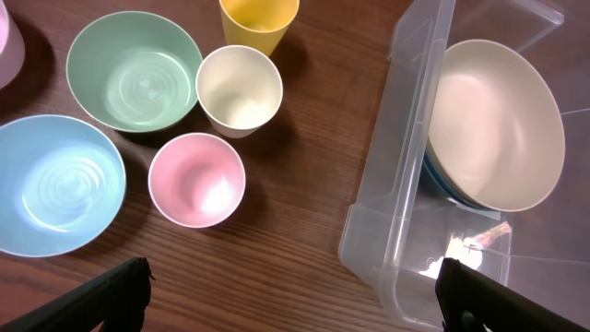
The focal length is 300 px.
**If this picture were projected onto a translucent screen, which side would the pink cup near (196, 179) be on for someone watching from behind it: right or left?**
right

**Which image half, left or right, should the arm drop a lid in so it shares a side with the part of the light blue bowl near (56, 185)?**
left

